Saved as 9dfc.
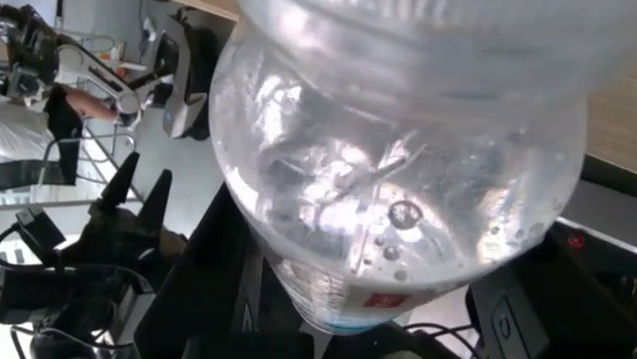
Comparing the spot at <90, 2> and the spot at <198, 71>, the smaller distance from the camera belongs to the spot at <198, 71>.
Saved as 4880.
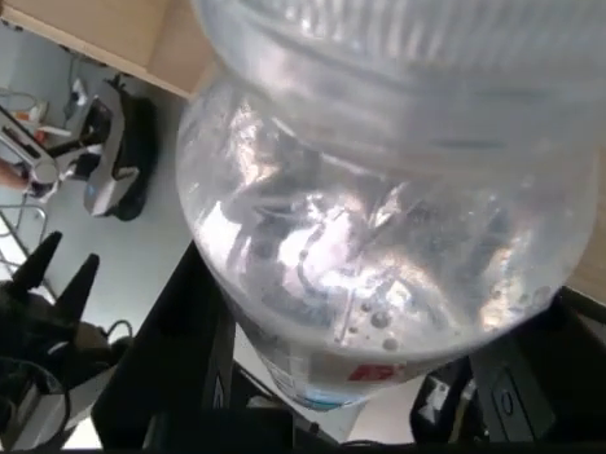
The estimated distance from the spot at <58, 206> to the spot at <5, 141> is one hundred twelve centimetres.
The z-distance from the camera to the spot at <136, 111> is two hundred nine centimetres.
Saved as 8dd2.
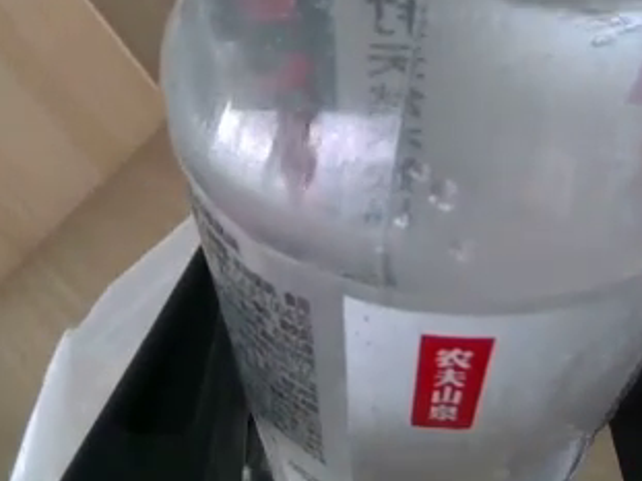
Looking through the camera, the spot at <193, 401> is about nine centimetres away.
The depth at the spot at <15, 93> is sixty-four centimetres.
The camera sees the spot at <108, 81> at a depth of sixty-eight centimetres.
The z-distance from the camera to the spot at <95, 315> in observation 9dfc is forty-eight centimetres.
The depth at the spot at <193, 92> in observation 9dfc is two hundred five centimetres.
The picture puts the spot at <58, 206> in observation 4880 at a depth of two hundred eighty-eight centimetres.
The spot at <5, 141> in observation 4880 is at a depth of one hundred eighty-four centimetres.
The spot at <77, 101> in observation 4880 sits two hundred seventy-eight centimetres from the camera.
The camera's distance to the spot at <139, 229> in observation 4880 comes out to two hundred twenty-one centimetres.
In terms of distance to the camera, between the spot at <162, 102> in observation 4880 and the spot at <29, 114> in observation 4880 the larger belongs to the spot at <29, 114> in observation 4880.
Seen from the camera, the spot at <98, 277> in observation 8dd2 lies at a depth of sixty-one centimetres.
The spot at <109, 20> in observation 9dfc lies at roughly three hundred thirty-five centimetres from the camera.
